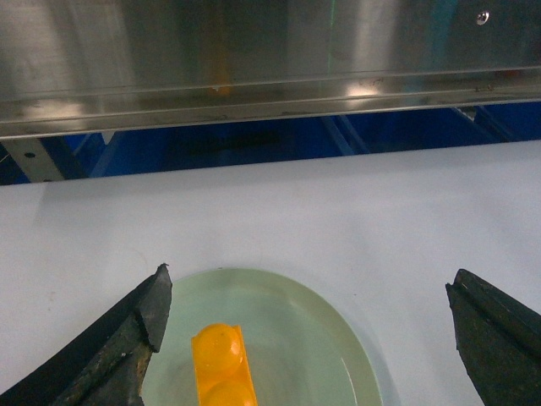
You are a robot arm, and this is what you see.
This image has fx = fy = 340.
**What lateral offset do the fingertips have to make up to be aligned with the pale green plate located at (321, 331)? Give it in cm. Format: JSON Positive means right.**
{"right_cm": 2.3}

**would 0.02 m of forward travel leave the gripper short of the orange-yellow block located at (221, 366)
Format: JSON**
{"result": true}

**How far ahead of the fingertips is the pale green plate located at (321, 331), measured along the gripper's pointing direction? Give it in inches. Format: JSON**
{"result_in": 3.5}

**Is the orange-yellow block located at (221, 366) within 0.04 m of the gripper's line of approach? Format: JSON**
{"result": false}

